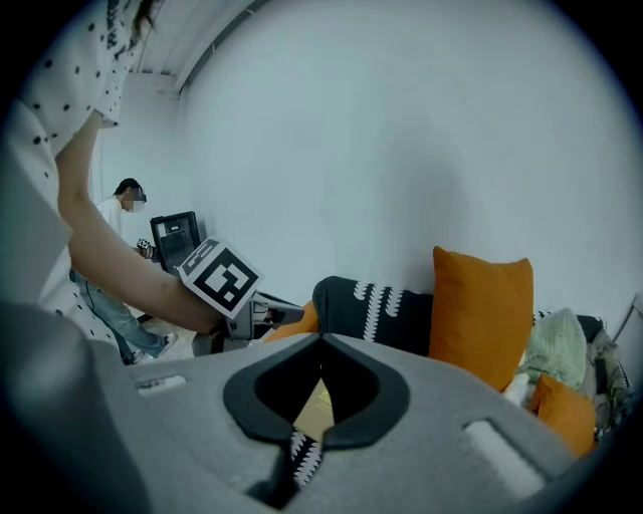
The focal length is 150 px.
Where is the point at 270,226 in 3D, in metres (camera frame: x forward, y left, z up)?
(0.751, 0.277, 0.162)

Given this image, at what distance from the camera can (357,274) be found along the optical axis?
0.594 m

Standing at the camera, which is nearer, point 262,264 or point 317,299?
point 317,299

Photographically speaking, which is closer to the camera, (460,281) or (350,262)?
(460,281)

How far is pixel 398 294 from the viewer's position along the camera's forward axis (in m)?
0.497

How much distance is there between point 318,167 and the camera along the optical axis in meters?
0.529

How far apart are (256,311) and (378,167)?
0.512m

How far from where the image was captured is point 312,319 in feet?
1.936

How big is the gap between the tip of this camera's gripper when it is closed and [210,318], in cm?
13.4

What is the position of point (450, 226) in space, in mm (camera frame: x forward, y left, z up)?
(380, -380, 96)

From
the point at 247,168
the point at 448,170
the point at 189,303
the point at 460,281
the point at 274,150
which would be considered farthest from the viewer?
the point at 247,168

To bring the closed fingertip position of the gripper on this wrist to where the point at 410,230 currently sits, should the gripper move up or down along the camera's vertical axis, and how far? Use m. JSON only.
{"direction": "up", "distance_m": 0.142}

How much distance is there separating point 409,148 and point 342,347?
54.0 cm

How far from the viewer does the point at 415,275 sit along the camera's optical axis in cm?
48.1

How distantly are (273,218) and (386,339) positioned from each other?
722 mm

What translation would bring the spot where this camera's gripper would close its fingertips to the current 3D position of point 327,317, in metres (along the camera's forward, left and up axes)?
(0.495, -0.017, -0.192)

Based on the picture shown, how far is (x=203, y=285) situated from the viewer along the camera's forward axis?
12.9 centimetres

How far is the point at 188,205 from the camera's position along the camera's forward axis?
4.001 ft

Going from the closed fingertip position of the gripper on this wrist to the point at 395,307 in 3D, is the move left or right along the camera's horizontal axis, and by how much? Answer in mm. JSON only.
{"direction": "right", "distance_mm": 250}

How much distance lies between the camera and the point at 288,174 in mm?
603

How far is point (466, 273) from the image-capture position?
27.9cm

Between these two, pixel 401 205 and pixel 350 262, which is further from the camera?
pixel 350 262

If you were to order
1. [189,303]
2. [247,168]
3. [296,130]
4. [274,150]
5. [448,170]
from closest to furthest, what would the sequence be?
[189,303]
[448,170]
[296,130]
[274,150]
[247,168]

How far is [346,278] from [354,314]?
148mm

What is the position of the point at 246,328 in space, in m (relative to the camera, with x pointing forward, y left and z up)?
(0.178, 0.103, -0.094)

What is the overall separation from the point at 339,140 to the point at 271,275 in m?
0.760

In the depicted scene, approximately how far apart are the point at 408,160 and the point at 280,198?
1.760 ft
